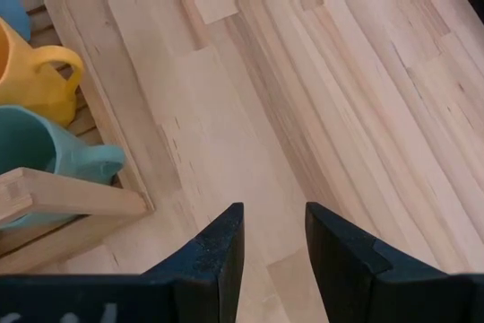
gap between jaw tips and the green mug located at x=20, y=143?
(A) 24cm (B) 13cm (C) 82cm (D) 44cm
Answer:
A
